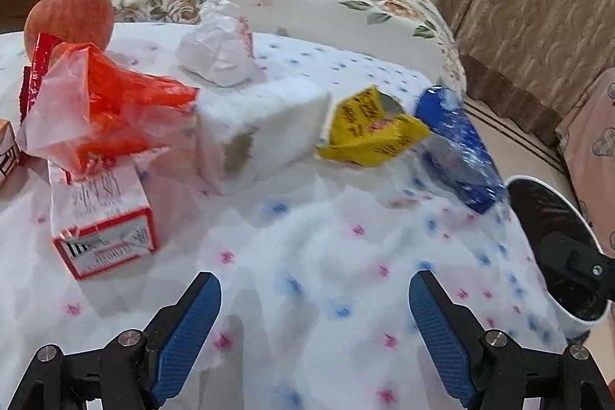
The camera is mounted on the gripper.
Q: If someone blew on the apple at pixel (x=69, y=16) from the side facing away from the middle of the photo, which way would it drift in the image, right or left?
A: right
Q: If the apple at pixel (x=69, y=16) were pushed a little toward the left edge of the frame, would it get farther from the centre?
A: yes
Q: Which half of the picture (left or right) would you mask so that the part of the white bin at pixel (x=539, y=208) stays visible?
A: left
